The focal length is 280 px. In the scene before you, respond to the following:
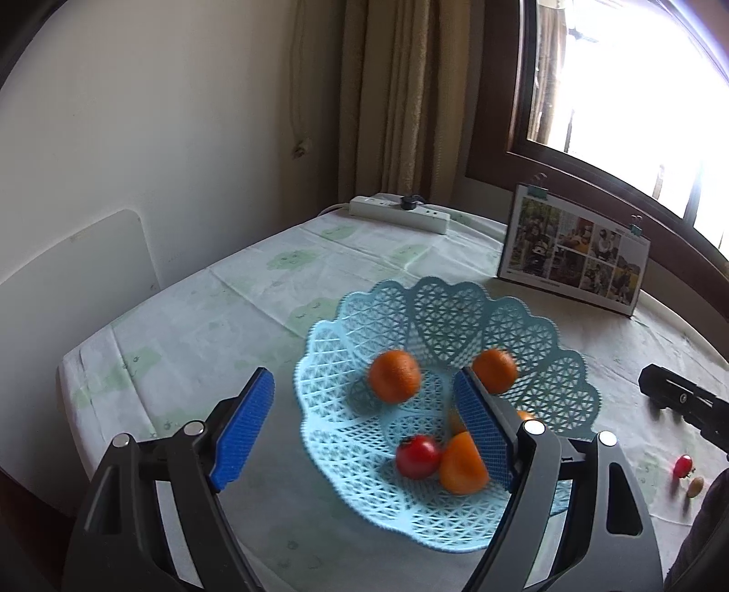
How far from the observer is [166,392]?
0.596 ft

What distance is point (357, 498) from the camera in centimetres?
10.6

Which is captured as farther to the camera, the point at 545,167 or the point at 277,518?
the point at 545,167

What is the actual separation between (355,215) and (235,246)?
359 millimetres

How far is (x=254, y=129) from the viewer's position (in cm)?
56.2

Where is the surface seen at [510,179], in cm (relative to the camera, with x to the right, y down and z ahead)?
(44.3, -35.6, 69.8)

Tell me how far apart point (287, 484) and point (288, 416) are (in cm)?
5.2

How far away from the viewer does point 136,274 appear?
0.46 metres

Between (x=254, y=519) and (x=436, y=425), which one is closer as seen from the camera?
(x=254, y=519)

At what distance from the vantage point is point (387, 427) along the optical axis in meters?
0.18

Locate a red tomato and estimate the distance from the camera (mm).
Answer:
(417,456), 143 mm

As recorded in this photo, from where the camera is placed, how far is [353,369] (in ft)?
0.67

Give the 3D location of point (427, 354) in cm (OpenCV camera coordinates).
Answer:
(5.7, 4.9, 23.8)

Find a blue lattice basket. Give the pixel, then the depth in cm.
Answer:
(524, 319), 22.0 cm

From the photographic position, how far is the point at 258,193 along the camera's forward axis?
665 millimetres

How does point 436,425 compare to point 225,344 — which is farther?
point 225,344

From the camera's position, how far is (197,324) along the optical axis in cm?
25.1

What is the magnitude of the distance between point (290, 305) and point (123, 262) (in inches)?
17.75

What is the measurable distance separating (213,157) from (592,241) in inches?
29.84

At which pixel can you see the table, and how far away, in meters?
(204,319), 0.258 meters
